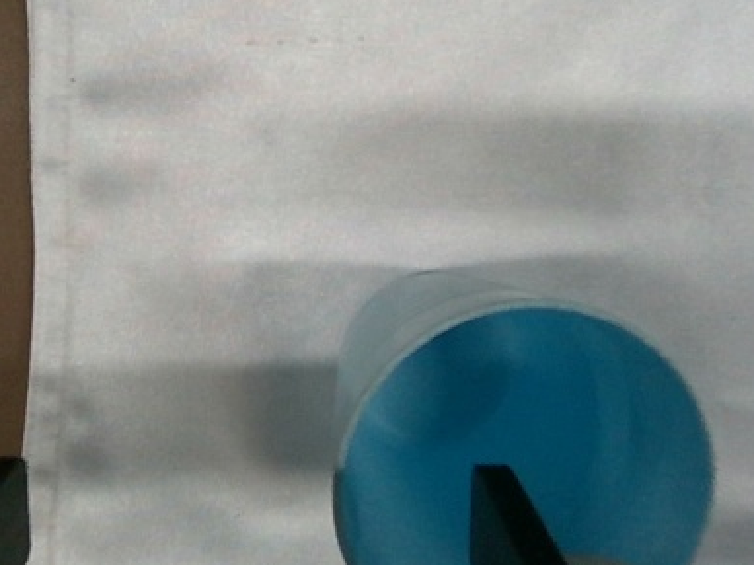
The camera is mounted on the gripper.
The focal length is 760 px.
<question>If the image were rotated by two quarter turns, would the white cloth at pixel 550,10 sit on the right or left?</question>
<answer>left</answer>
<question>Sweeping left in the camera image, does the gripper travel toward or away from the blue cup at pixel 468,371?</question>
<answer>away from</answer>
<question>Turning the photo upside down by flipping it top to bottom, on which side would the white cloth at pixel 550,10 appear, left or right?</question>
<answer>right</answer>
